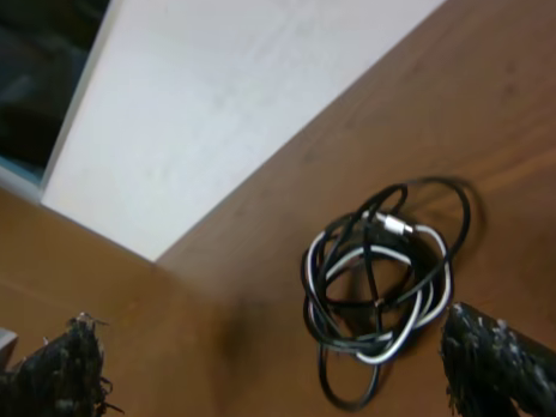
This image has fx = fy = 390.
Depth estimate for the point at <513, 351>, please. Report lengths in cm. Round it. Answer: It's about 7cm away.
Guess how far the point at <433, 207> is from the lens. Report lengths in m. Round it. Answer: It's roughly 0.33m from the lens.
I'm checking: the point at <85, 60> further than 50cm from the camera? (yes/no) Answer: Yes.
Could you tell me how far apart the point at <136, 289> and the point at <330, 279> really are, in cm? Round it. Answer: Best guess: 89cm.
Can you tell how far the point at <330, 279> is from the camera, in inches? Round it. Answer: Estimated at 13in.
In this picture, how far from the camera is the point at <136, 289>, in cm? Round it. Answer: 108cm.
